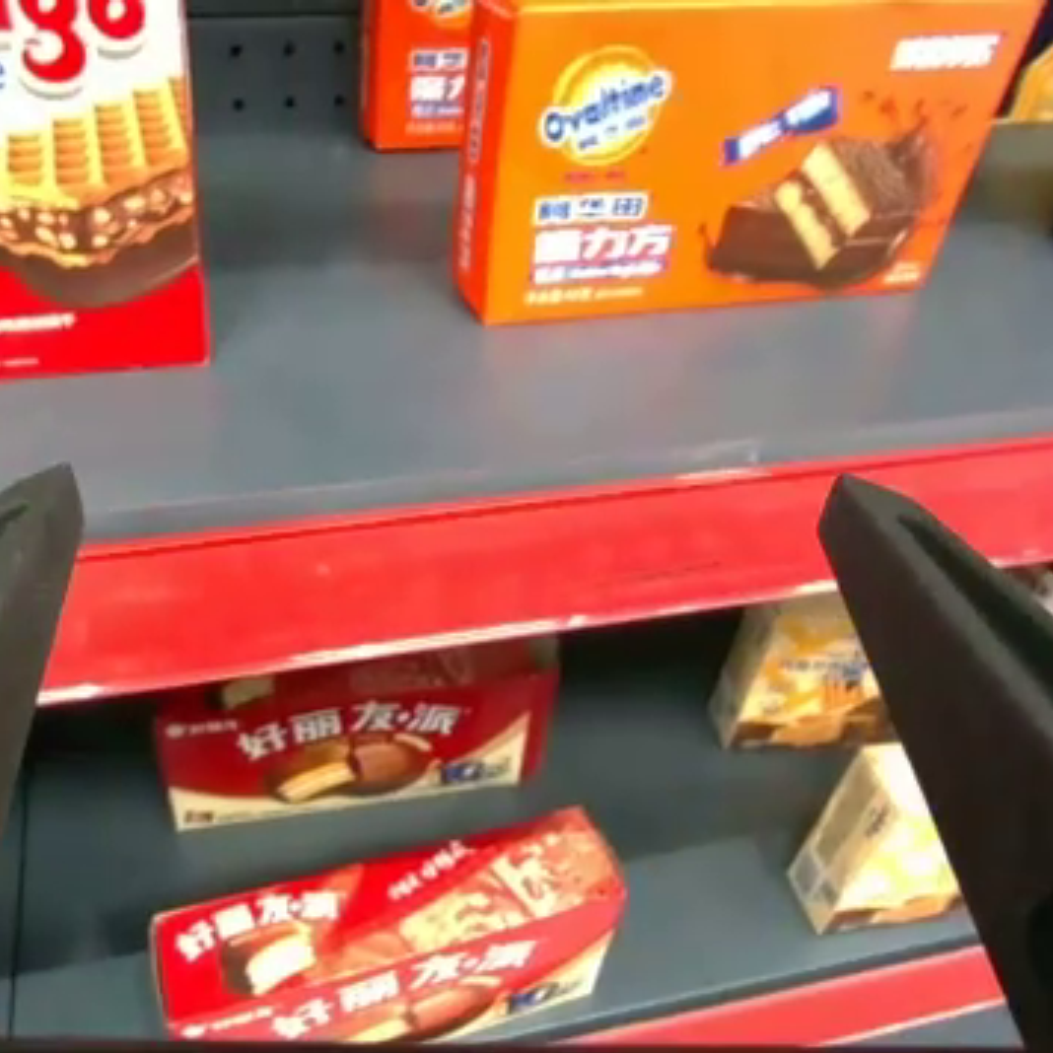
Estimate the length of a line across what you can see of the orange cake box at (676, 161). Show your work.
True size ≈ 17.4 cm
Edge pixels: (462, 161), (974, 161)
Size in the image = 974 - 462 = 512 px
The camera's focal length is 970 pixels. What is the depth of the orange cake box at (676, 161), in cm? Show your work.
Distance from the camera = focal length · true size / size in the image = 970 · 17.4 / 512 = 33.0 cm
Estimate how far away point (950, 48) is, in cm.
29.5
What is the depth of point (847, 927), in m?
0.583
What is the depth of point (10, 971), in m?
0.558
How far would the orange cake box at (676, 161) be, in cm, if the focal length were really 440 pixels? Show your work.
Distance from the camera = focal length · true size / size in the image = 440 · 17.4 / 512 = 15.0 cm
